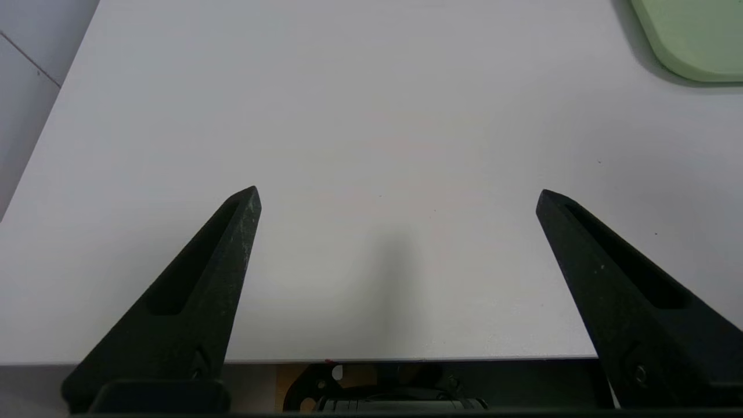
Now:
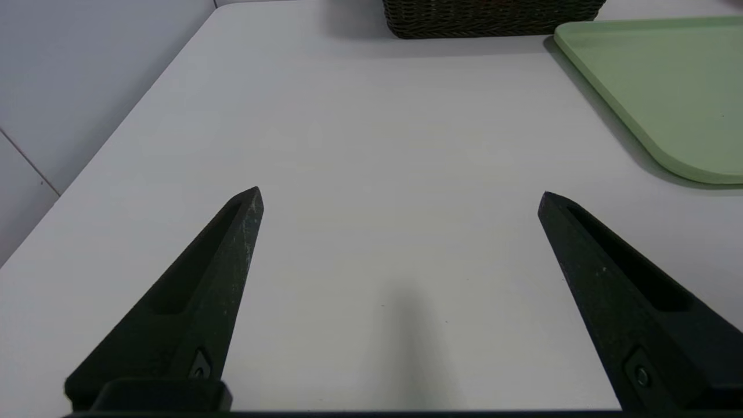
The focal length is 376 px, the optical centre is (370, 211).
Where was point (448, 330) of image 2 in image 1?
[436, 221]
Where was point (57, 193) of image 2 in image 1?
[56, 84]
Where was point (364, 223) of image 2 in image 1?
[364, 121]
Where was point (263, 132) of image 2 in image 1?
[257, 15]
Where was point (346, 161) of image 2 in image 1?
[345, 52]
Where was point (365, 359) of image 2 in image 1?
[365, 244]
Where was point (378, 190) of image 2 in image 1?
[378, 85]
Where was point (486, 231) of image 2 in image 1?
[478, 131]
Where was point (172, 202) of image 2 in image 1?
[175, 96]
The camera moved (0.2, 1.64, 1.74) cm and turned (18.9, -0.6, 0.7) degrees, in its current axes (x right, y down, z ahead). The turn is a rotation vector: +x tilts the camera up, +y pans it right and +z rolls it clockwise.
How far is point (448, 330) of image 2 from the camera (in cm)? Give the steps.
Match in image 1: (436, 221)
Lens distortion: small
Without the rotation = (436, 221) rotated by (-18.9, 0.6, -0.7) degrees = (446, 350)
Shift in y = 350 - 330 = 20 px
Pixels from centre = 350 - 211 = 139 px
Depth = (focal length * move down - pixels from centre * move ahead) / shift = (376 * 1.64 - 139 * 1.74) / 20 = (616.64 - 241.86) / 20 = 374.78 / 20 = 18.7 cm
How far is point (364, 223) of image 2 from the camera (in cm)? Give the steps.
Match in image 1: (364, 121)
Lens distortion: small
Without the rotation = (364, 121) rotated by (-18.9, 0.6, -0.7) degrees = (368, 247)
Shift in y = 247 - 223 = 24 px
Pixels from centre = 247 - 211 = 36 px
Depth = (focal length * move down - pixels from centre * move ahead) / shift = (376 * 1.64 - 36 * 1.74) / 24 = (616.64 - 62.64) / 24 = 554 / 24 = 23.1 cm
